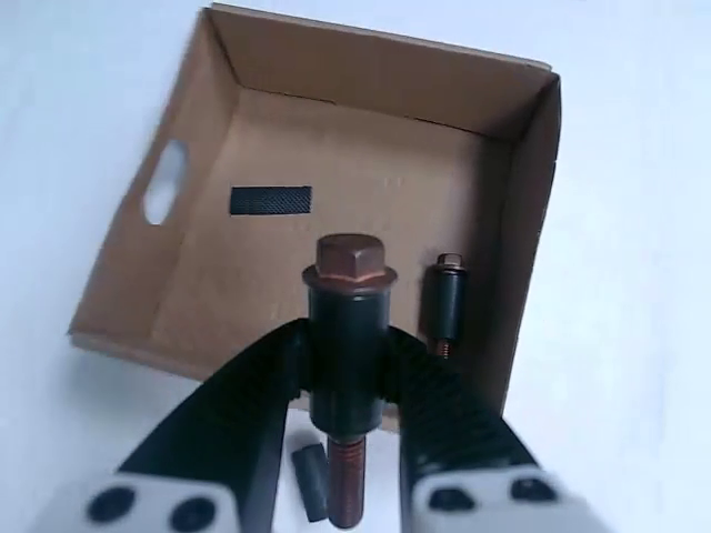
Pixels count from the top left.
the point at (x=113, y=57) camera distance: 344 millimetres.
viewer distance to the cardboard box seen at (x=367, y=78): 288 millimetres.
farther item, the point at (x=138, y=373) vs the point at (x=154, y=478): The point at (x=138, y=373).
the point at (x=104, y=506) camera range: 72 millimetres.
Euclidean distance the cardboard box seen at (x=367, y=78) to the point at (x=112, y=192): 172 millimetres.
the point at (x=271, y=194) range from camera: 303 millimetres.
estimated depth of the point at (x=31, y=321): 293 millimetres.
